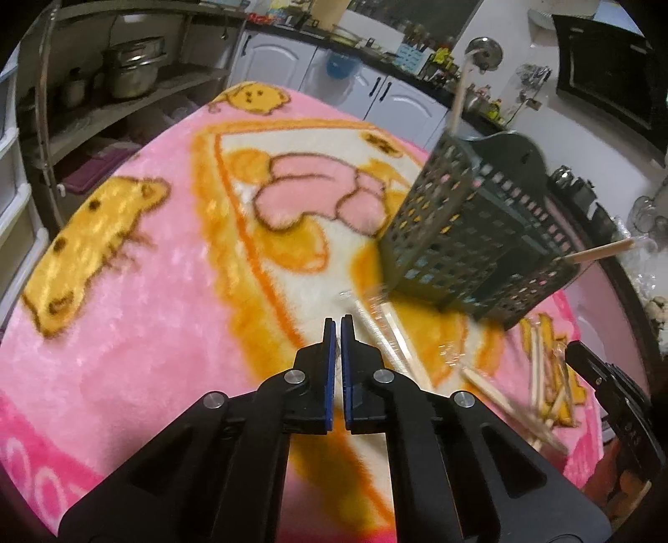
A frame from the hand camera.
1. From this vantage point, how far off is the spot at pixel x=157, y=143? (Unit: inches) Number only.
8
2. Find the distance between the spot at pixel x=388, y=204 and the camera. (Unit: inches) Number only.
12
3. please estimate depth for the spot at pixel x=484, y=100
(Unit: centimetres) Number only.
113
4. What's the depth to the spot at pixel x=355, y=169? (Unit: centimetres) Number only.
32
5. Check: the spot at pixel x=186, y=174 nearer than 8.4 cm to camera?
no
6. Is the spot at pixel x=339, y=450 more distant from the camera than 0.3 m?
no
